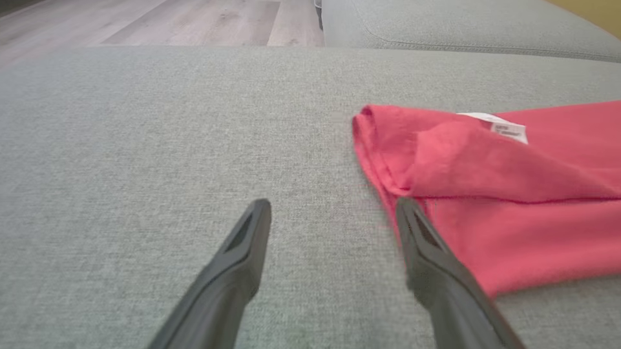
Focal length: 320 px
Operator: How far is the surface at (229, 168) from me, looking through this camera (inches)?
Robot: 7.0 in
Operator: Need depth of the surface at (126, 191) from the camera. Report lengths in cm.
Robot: 16.7 cm
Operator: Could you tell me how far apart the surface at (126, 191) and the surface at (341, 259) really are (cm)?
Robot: 11.6 cm
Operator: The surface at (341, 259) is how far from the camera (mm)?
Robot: 135 mm
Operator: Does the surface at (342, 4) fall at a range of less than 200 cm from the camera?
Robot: Yes
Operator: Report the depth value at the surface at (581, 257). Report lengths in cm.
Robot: 12.7 cm
